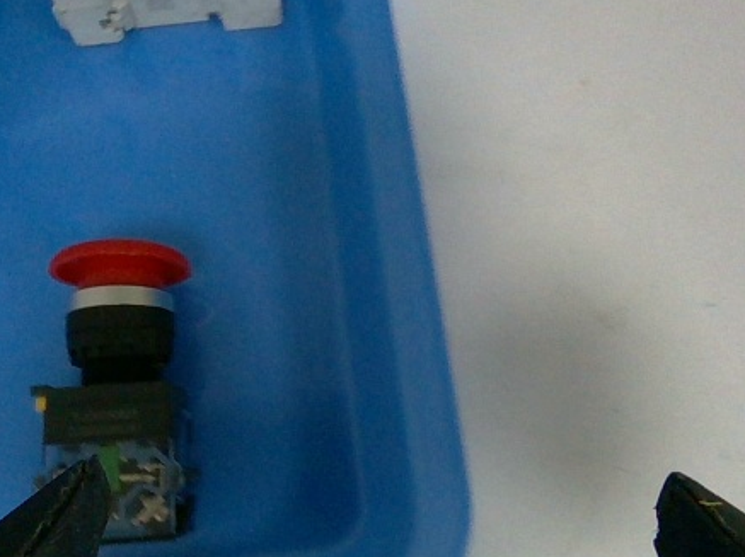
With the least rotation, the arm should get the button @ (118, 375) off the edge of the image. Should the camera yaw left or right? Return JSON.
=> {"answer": "right"}
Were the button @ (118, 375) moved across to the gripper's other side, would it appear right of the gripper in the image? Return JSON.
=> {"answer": "yes"}
